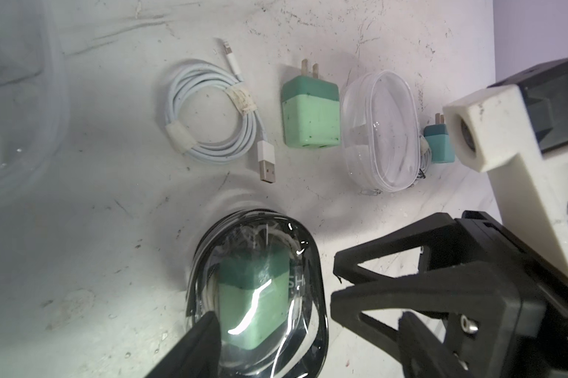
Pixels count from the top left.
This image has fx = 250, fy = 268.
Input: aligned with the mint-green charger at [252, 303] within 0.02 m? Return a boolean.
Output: false
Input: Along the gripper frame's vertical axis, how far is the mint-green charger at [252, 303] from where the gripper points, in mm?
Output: You'd move 22 mm down.
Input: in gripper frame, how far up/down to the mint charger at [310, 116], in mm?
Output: Move 48 mm up.
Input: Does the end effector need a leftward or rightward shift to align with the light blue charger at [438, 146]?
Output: Right!
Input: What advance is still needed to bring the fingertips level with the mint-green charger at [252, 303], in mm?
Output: 27 mm forward.
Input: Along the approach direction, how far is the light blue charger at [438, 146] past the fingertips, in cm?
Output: 24.7 cm along the approach axis.
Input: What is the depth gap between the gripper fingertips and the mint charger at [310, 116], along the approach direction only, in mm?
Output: About 118 mm.
